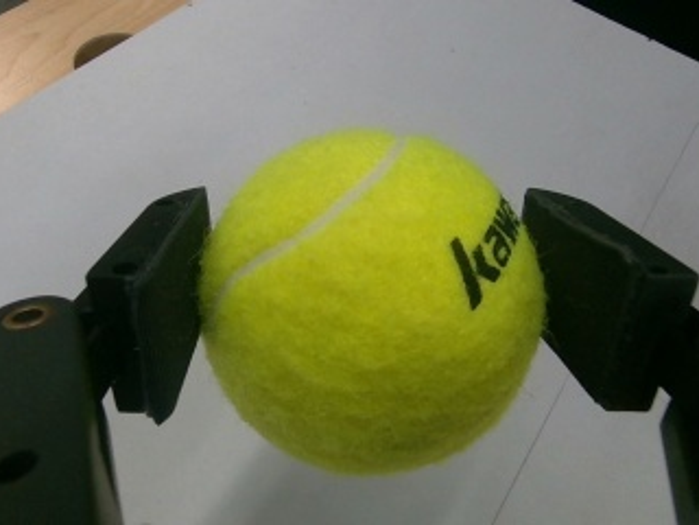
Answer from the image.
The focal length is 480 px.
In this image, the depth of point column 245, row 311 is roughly 0.08 m.
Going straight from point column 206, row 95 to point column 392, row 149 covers 0.21 m.
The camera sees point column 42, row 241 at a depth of 0.21 m.
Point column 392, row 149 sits 0.09 m from the camera.
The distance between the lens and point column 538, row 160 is 0.27 m.
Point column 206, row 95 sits 0.26 m from the camera.
